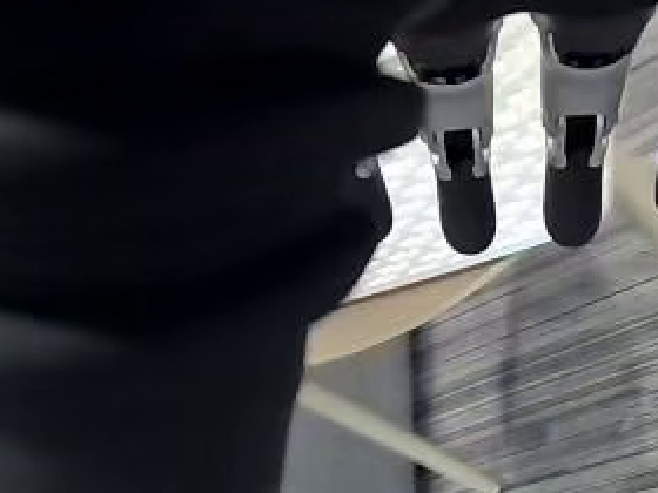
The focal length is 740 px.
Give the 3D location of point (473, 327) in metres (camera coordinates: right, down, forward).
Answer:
(0.166, 0.093, 0.841)

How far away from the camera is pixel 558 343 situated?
0.74 metres

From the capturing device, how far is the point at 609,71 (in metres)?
0.14

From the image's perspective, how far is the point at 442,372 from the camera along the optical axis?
33.23 inches

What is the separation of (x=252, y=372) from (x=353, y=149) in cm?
2.0

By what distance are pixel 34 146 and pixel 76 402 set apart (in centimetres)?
1.9

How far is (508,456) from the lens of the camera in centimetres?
72.2

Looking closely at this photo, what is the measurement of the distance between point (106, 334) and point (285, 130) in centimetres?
2.0

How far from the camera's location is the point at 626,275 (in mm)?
721

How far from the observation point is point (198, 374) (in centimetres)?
6.0

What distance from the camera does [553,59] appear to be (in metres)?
0.14

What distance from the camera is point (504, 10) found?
0.293 feet

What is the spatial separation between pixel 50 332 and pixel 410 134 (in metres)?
0.04

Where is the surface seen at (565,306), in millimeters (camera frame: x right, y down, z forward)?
(249, 61, 758)

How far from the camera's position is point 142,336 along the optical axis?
0.06 meters

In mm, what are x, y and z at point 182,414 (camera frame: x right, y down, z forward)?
(-12, 14, 61)

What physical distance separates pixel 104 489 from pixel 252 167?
1.13 inches
